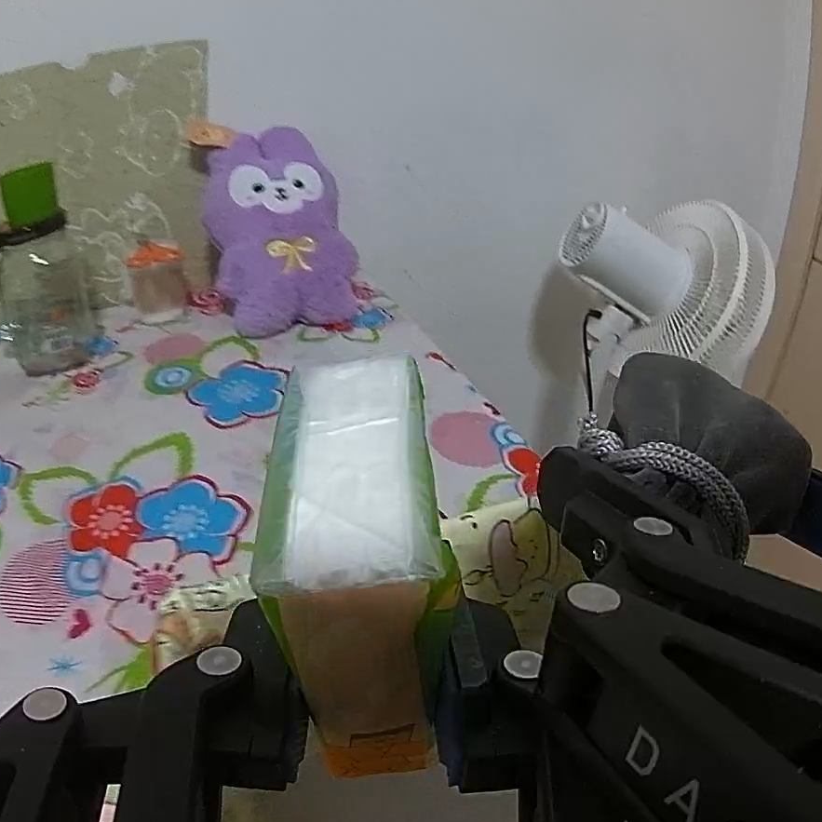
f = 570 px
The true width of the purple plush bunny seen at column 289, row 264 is 0.118 m.
